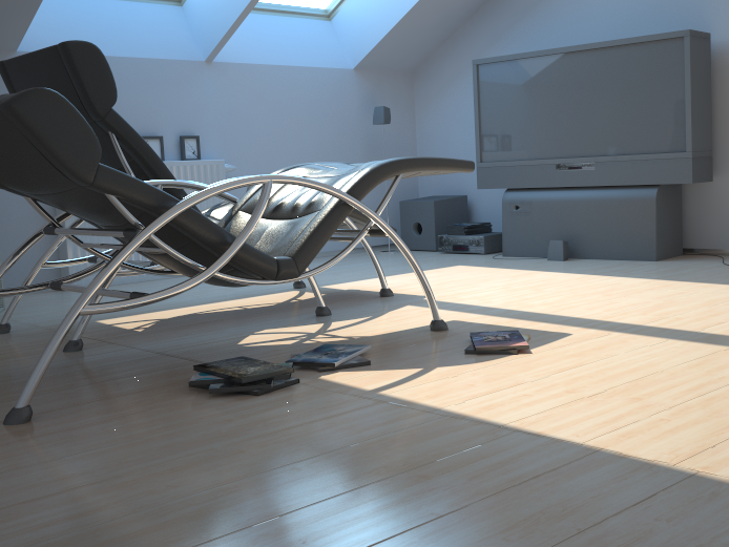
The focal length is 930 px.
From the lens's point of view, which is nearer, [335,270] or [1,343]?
[1,343]

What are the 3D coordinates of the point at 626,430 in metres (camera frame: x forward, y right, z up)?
(2.26, 0.64, -0.39)

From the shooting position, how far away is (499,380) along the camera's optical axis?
2.87m

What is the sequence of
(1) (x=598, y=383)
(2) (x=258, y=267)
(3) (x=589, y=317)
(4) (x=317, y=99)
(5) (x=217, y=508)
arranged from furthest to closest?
(4) (x=317, y=99) > (3) (x=589, y=317) > (2) (x=258, y=267) > (1) (x=598, y=383) > (5) (x=217, y=508)

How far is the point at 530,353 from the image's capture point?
3258 mm

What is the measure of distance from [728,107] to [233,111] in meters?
3.45

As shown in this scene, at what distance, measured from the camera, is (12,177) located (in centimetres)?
313

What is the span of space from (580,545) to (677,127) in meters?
4.67

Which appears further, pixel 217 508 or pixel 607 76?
pixel 607 76

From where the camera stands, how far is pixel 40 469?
2.25 m

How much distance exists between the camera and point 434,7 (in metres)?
7.13

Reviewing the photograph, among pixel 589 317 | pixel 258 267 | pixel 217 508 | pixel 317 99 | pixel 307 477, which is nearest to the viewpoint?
pixel 217 508

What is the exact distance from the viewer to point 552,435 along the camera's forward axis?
89.2 inches

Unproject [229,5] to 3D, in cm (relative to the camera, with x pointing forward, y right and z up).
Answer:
(639, -92, 183)

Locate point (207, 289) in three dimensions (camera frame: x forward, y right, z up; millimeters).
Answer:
(5710, -949, -95)

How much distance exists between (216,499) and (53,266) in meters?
2.88

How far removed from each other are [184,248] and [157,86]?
350cm

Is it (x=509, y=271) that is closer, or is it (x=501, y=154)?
(x=509, y=271)

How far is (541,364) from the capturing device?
121 inches

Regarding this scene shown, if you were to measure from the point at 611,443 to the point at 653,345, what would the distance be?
119cm

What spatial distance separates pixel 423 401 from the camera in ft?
8.77

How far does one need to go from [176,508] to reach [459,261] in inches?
188

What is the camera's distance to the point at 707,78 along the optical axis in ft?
19.1
